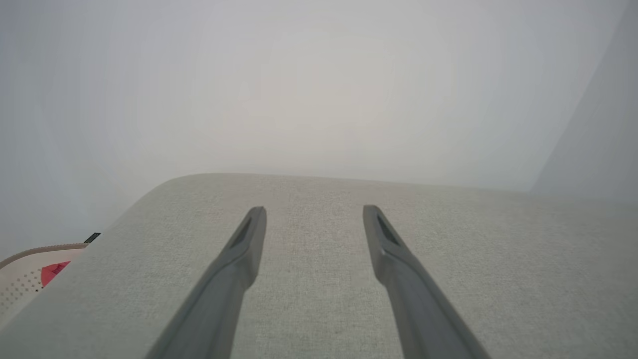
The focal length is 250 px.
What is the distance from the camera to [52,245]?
0.642m

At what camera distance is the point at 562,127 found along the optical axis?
0.632 m

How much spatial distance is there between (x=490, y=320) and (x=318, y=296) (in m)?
0.162

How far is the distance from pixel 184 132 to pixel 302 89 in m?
0.319

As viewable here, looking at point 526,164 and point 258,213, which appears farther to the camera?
point 526,164

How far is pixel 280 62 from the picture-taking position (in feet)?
1.784

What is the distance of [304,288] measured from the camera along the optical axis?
0.245 m

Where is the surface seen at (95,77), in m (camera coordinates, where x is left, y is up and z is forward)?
(0.514, 0.226, 0.551)

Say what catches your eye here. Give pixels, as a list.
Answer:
- cream perforated basket (22, 281)

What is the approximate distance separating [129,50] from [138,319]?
1.871ft

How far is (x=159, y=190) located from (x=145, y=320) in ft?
0.848

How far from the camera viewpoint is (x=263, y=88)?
1.870 feet

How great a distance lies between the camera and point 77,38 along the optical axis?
0.509 meters

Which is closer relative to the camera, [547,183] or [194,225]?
[194,225]

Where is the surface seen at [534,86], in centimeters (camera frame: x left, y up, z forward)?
(-53.2, 21.4, 57.8)

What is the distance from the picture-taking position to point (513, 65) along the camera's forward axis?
1.820 ft

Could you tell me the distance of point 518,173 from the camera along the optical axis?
0.695 m

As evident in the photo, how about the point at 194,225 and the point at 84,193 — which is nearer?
the point at 194,225
